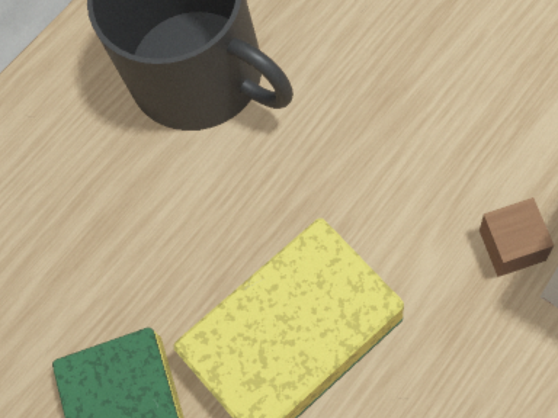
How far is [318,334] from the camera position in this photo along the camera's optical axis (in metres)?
0.506

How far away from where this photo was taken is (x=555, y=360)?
52.1 cm

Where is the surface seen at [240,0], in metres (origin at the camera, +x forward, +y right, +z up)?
(0.520, -0.021, 0.114)

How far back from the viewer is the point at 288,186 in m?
0.574

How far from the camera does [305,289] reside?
0.515 meters

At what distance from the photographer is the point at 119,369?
523mm

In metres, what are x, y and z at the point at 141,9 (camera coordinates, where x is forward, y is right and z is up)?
(0.593, -0.084, 0.123)

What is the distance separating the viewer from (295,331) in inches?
20.00

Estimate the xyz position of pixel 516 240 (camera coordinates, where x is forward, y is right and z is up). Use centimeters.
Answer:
(51.6, 13.1, -1.7)

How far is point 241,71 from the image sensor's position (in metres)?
0.561

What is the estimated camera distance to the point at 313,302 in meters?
0.512

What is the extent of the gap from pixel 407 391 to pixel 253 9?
264 mm

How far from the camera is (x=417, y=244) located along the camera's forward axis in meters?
0.553
